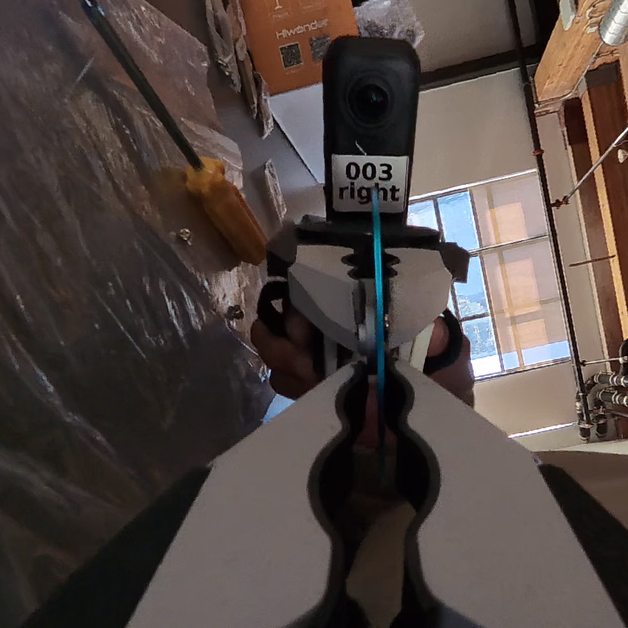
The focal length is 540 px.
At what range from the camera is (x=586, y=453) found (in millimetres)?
358

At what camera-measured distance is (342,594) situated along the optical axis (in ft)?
0.23

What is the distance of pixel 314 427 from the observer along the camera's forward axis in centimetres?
10.4

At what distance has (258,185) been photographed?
39.8cm

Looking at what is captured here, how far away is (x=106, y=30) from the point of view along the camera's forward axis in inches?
7.40

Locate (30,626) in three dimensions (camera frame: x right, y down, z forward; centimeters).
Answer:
(-3.5, 4.0, 6.7)

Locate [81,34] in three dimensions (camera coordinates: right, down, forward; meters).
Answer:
(-0.067, -0.079, 0.191)

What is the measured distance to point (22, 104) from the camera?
14.7cm

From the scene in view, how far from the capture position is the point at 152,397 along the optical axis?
0.16 m

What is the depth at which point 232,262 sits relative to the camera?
0.934 ft

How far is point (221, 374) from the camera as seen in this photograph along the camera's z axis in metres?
0.23

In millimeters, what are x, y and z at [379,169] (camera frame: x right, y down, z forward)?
(36, -69, 293)
